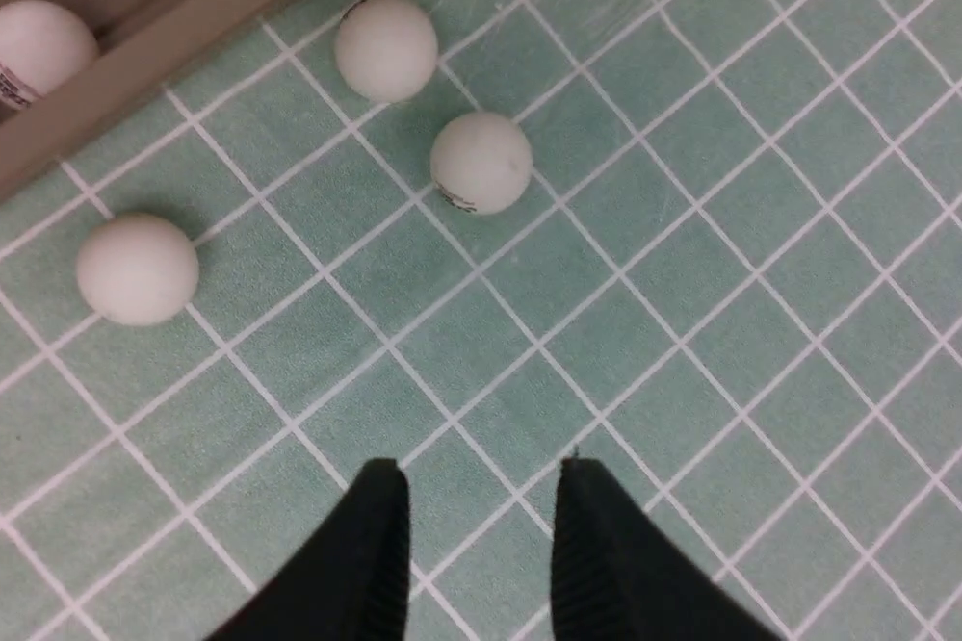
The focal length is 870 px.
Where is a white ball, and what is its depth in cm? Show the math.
Position in the image: (388, 38)
Edges: (337, 35), (436, 63)
Size in the image = √((436 - 337)² + (63 - 35)²) = 103 px
Actual size ≈ 3.7 cm
Depth = focal length · actual size / size in the image = 870 · 3.7 / 103 = 31.3 cm
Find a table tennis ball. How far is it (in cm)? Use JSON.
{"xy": [37, 45], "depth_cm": 28.7}
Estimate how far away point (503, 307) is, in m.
0.345
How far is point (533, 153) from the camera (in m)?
0.356
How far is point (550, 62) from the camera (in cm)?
36.4
